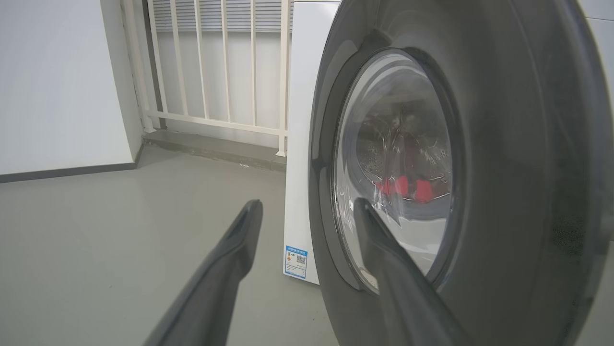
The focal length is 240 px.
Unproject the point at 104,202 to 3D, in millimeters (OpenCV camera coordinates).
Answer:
(-798, 70, 904)

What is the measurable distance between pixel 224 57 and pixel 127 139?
25.14 inches

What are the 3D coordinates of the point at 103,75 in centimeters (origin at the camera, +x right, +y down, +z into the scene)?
(-87.8, -47.4, 97.9)

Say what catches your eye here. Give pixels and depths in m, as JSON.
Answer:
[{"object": "white wall", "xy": [58, 86], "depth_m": 0.925}, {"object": "white railing", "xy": [226, 72], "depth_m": 1.263}]

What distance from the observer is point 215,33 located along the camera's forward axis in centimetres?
120.9

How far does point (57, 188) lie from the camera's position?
942 millimetres

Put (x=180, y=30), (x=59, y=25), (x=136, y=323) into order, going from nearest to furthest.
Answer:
1. (x=136, y=323)
2. (x=59, y=25)
3. (x=180, y=30)

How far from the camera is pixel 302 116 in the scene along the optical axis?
1.632ft

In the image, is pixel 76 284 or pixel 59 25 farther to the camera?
pixel 59 25

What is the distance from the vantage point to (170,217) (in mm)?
873

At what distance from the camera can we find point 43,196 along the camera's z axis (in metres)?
0.894

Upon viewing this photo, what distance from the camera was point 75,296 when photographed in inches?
22.40

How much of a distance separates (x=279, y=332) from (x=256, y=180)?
768 mm

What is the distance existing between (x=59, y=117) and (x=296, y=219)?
46.36 inches

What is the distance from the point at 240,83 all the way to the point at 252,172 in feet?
1.617

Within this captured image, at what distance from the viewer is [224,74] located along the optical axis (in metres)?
1.285

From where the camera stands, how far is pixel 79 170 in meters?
1.087

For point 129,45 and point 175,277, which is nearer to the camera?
point 175,277
